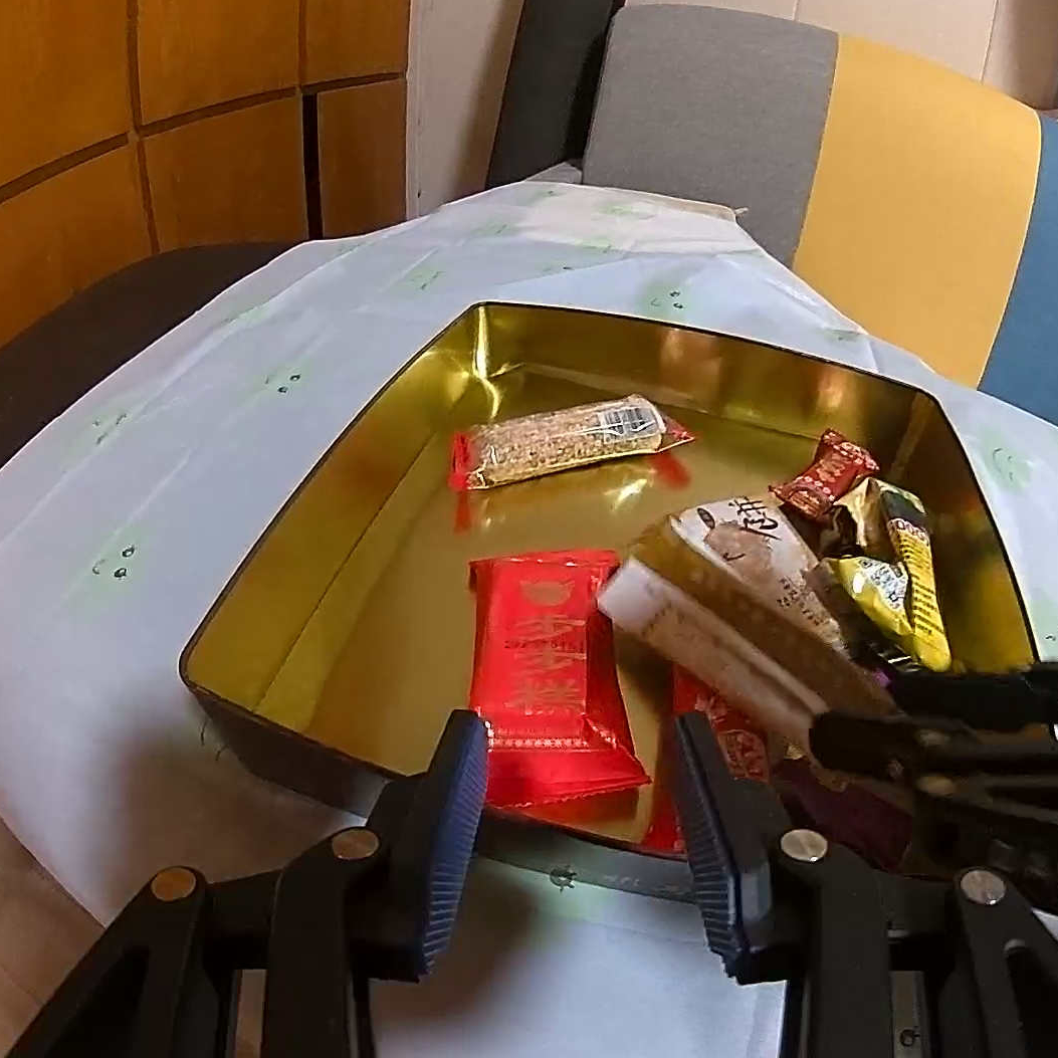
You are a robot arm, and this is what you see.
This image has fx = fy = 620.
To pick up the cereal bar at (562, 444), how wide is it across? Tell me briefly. The width of the cereal bar at (562, 444) is 0.030 m.
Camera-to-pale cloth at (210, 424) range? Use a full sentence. The z-distance from the camera to the pale cloth at (210, 424) is 0.322 m.
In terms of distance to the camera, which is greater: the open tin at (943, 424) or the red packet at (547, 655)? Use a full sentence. Of the open tin at (943, 424) and the red packet at (547, 655), the more remote from the camera is the open tin.
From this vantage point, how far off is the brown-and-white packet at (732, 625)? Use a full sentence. The camera is separated from the brown-and-white packet at (732, 625) by 0.202 m.
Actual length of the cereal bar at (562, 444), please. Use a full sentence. In real life, the cereal bar at (562, 444) is about 0.106 m long.
